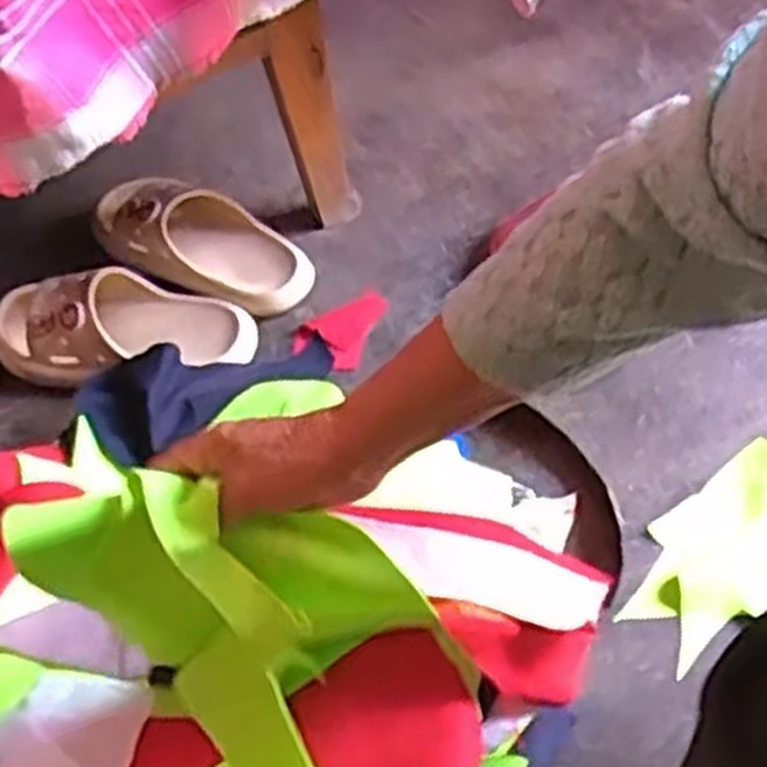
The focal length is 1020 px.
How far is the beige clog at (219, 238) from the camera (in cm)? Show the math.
Opposite edges: (97, 202), (313, 287)
Actual size ≈ 21.5 cm
Apparent size = √((313 − 97)² + (287 − 202)²) = 232 px
Distance = focal length × actual size ÷ apparent size = 1020 × 21.5 ÷ 232 = 94.5 cm
